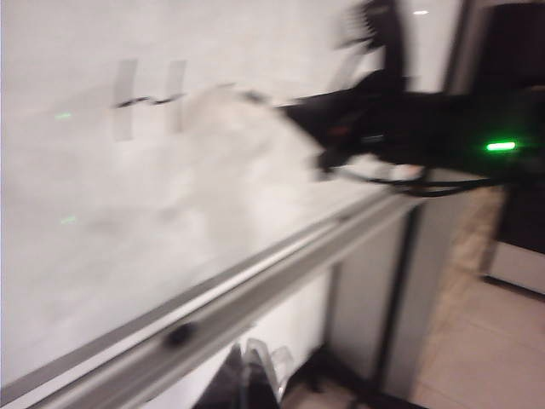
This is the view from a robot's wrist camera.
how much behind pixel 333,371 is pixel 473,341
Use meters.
roughly 0.39 meters
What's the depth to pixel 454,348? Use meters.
roughly 1.89 meters
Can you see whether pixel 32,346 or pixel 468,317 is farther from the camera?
pixel 468,317
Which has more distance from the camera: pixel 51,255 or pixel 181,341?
pixel 181,341
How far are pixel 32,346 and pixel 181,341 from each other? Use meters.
roughly 0.16 meters
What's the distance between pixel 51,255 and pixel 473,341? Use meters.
roughly 2.10 meters
